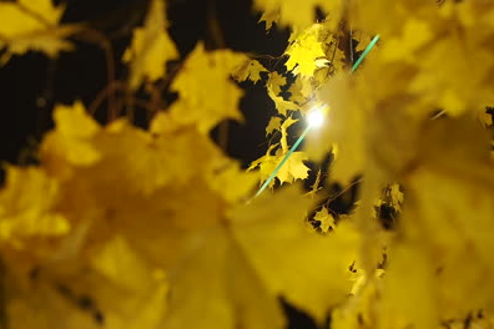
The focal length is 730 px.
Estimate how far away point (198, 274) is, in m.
0.55
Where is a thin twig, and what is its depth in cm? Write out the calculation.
Position in the image: (109, 65)
Edges: (95, 30), (116, 116)
Size in pixels = sqrt((116 - 95)**2 + (116 - 30)**2) = 89 px
Real size ~ 7.1 cm
Distance = focal length * real size / size in pixels = 730 * 7.1 / 89 = 58.2 cm
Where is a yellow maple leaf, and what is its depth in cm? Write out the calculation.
Position in the image: (300, 249)
Edges: (248, 206), (344, 298)
Size in pixels = sqrt((344 - 248)**2 + (298 - 206)**2) = 133 px
Real size ~ 10.1 cm
Distance = focal length * real size / size in pixels = 730 * 10.1 / 133 = 55.4 cm
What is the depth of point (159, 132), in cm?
59.1
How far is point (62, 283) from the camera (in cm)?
53.4
